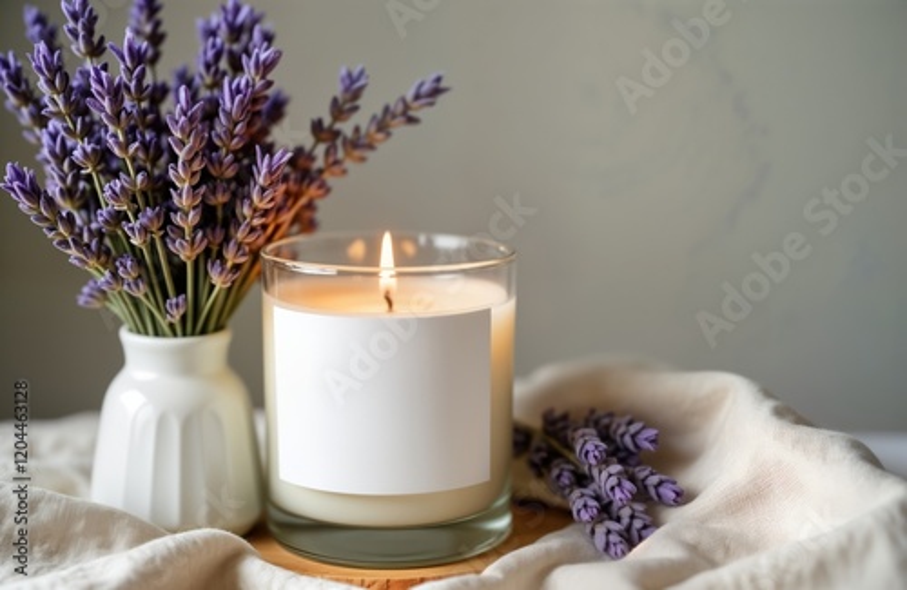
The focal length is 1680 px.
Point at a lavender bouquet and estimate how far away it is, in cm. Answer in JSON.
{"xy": [599, 474], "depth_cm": 53.9}
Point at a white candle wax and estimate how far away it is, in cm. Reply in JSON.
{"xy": [405, 418], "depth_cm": 52.2}
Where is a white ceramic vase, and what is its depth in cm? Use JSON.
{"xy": [178, 436], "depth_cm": 54.3}
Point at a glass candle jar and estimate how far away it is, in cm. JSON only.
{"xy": [387, 396], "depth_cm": 52.0}
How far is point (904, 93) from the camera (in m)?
0.664
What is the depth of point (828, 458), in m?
0.507
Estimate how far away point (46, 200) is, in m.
0.516
